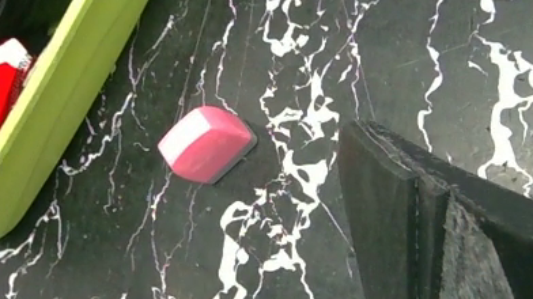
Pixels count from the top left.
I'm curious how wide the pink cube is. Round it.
5cm
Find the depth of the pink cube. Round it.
32cm
